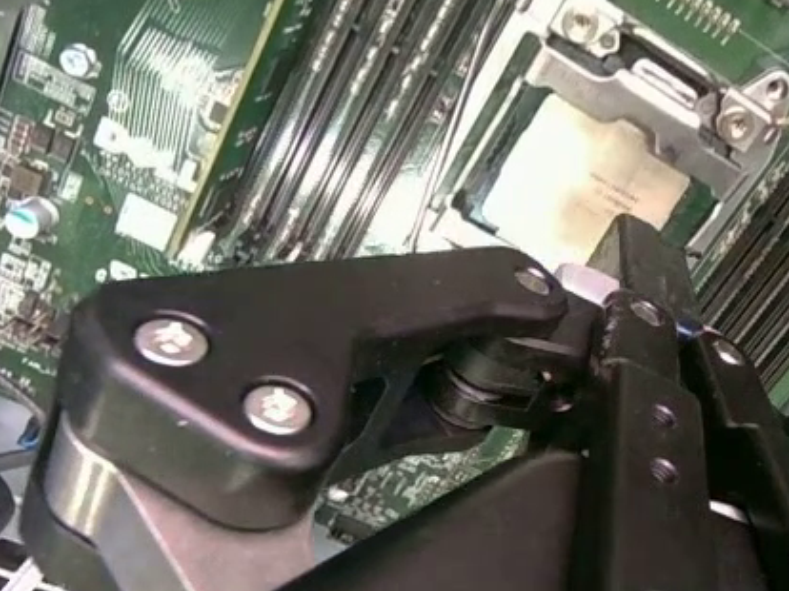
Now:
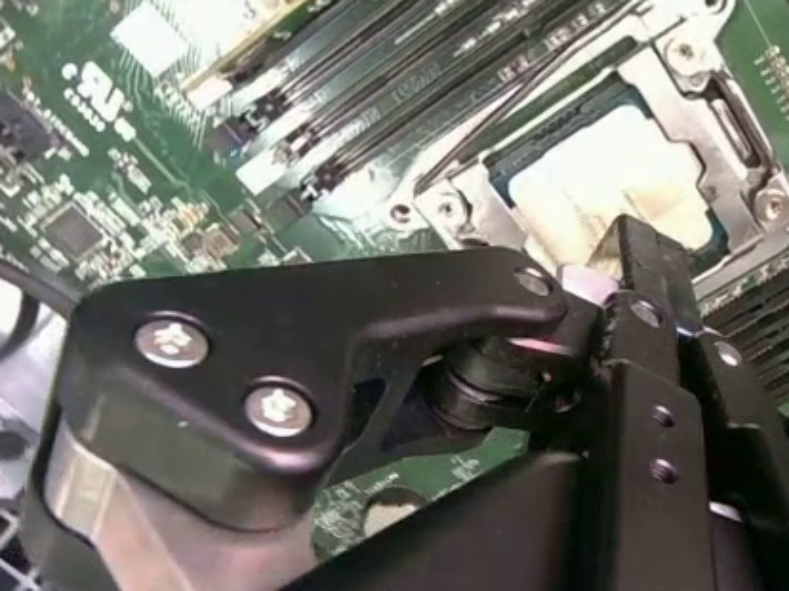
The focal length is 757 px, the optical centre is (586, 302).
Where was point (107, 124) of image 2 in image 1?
hidden
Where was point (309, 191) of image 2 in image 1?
hidden
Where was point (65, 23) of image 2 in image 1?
[79, 240]
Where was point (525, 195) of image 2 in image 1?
[501, 217]
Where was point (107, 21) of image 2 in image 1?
[107, 224]
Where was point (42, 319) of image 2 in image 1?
hidden
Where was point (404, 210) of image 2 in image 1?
hidden
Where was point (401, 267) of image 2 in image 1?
on the gripper
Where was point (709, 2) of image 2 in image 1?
out of view
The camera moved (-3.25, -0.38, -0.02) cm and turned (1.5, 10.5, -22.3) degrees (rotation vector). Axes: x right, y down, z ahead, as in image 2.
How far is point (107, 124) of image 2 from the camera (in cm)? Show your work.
Same point in image 1: hidden, so can't triangulate
Depth ≈ 18.8 cm
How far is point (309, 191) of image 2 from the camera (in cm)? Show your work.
Same point in image 1: hidden, so can't triangulate
Depth ≈ 19.0 cm
